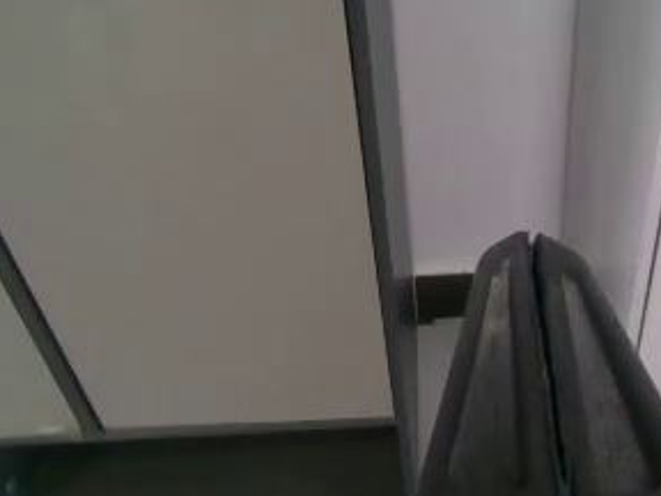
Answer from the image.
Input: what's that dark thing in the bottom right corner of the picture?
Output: it looks like the gripper's two dark fingers, closed together.
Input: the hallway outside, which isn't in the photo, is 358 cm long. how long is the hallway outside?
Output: 358 cm long
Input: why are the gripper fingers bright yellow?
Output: they aren't yellow, they're dark grey or black.
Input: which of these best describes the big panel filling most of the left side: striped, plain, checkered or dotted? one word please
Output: plain
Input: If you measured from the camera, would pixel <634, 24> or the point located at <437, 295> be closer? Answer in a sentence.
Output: Looking at pixel <634, 24> and the point located at <437, 295>, what sits nearer the lens is pixel <634, 24>.
